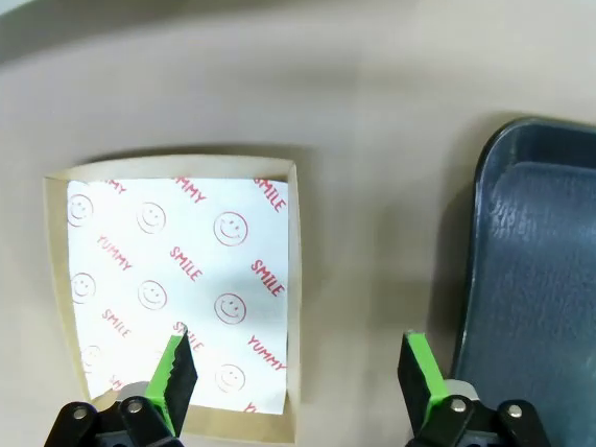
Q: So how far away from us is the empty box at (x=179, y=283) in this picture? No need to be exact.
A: Approx. 20 centimeters.
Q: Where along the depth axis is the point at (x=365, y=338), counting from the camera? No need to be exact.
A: Approx. 19 centimeters.
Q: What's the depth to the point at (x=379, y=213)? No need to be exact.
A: Approx. 18 centimeters.
